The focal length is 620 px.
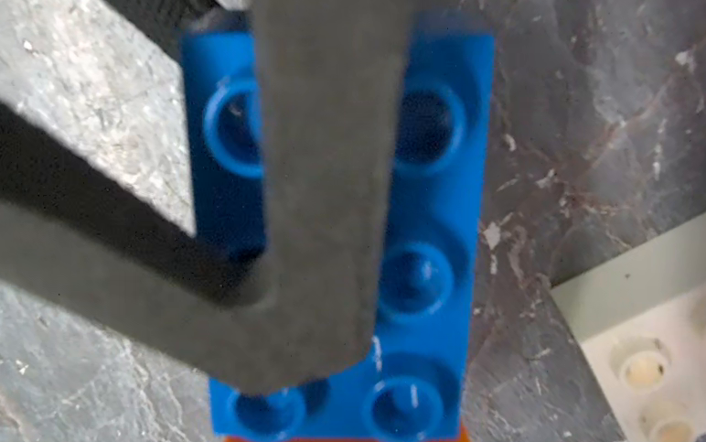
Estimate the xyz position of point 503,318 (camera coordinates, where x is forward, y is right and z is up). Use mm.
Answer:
(141, 33, -20)

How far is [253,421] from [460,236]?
3.1 centimetres

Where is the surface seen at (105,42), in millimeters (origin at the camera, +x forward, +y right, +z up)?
(116, -48, 32)

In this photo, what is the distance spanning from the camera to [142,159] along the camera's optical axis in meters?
0.125

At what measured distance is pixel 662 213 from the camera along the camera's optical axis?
13.2 cm

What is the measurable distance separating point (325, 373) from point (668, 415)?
91 mm

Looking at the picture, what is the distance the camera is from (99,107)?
4.74 inches

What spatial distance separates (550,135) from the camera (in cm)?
12.5

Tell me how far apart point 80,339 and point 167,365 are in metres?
0.021

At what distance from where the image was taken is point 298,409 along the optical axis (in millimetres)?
73

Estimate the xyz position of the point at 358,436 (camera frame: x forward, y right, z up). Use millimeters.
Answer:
(78, 0, -25)

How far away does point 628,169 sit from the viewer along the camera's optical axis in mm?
128

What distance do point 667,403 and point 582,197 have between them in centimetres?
4.1

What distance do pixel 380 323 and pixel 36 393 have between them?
0.114 metres

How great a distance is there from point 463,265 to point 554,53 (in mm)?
66

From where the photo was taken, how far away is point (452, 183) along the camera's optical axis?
0.212 feet

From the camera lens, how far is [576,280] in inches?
5.36

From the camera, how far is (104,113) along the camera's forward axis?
0.121 meters
